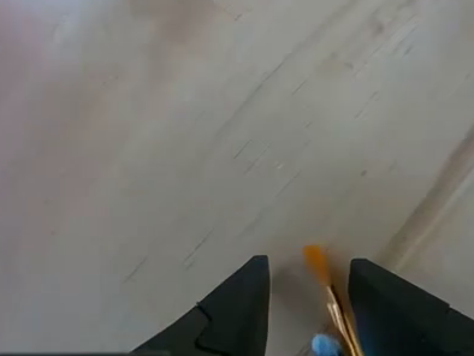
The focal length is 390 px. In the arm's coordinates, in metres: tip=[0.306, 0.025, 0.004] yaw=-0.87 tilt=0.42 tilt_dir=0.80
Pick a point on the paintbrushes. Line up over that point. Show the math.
Paintbrushes: at (329, 351)
Spot straight below the gripper: (311, 273)
Error right in the picture ≈ 0.005 m
Error up in the picture ≈ -0.021 m
Picture right, in the arm's axes = (cos(yaw), sin(yaw)) = (cos(-0.87), sin(-0.87)) = (0.645, -0.764)
Picture up, in the arm's axes = (-sin(yaw), cos(yaw)) = (0.764, 0.645)
Move = error right × picture right + error up × picture up = 0.005 × (0.645, -0.764) + (-0.021) × (0.764, 0.645) = (-0.013, -0.017) m
Goal = tip + move = (0.306, 0.025) + (-0.013, -0.017) = (0.293, 0.008) m
Distance to move = √((-0.013)² + (-0.017)²) = 0.021 m
Lined up to begin with (within 0.02 m)? 0.021 ≥ 0.02, so no
